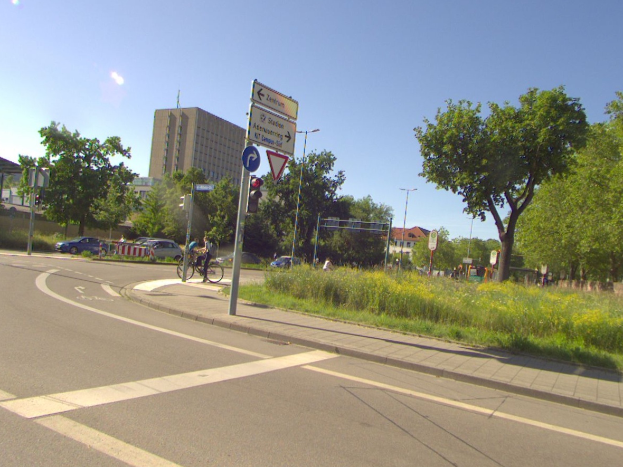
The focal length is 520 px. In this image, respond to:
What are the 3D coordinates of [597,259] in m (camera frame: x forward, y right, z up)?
(60.64, 32.56, -2.94)

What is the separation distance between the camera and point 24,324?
825cm

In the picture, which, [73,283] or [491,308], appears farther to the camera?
[73,283]

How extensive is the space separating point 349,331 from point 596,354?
5067 mm

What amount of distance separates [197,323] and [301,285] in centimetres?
500

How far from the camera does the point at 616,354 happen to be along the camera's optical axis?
1137cm

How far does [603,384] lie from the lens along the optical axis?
885 cm

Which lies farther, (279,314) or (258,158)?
(279,314)

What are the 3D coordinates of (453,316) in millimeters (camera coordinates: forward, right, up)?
(13286, 3586, -2051)

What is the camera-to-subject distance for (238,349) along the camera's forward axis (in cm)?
867

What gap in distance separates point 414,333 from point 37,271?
41.1 feet

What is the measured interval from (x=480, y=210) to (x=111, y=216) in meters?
32.6

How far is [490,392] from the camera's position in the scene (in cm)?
788

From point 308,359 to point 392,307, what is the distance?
586cm

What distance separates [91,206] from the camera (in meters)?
49.7

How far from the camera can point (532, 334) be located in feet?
40.0

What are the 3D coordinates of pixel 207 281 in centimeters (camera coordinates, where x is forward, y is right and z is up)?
(1930, -392, -174)

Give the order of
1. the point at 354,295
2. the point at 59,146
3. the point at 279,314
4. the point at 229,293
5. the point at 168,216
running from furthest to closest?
the point at 168,216 → the point at 59,146 → the point at 229,293 → the point at 354,295 → the point at 279,314

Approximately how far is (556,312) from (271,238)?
222 ft

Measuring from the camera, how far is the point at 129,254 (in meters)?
31.3

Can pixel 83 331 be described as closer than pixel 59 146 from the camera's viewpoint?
Yes

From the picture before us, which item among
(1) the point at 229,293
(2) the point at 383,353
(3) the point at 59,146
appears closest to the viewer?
(2) the point at 383,353

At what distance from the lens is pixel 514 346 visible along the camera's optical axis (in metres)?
11.1
